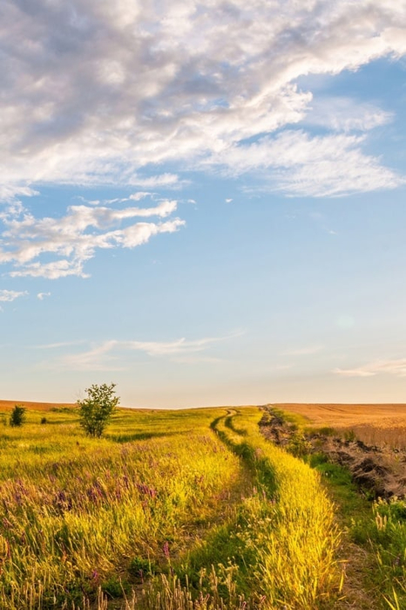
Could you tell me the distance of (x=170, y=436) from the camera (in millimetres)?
27859

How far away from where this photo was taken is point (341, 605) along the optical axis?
5336 mm

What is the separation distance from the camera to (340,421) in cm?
4322

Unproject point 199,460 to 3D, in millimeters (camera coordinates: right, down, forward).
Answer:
(-129, 5093, 13984)

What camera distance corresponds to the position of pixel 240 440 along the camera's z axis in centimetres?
2505

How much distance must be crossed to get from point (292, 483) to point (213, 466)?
351 cm

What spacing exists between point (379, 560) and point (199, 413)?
67.8 meters

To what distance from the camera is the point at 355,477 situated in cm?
1372

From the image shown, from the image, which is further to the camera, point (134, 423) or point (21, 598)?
point (134, 423)

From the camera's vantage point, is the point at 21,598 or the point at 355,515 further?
the point at 355,515

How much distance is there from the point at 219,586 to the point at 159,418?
189ft

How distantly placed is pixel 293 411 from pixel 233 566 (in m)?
76.2

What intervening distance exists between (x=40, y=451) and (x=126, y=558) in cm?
1587

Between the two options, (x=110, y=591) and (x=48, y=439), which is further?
(x=48, y=439)

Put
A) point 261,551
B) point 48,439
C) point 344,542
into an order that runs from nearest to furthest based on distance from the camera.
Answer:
1. point 261,551
2. point 344,542
3. point 48,439

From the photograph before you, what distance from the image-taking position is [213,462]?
14.1m

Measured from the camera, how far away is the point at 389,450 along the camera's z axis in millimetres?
19078

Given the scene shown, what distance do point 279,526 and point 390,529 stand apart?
8.17ft

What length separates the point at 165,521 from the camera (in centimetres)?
830

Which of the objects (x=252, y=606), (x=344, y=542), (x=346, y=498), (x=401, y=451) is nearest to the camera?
(x=252, y=606)

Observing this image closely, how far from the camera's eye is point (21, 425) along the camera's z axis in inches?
1624

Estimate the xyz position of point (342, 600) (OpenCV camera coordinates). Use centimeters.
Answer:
(181, 382, 550)

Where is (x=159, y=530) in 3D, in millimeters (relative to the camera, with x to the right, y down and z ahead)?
(-809, 4217, 7988)
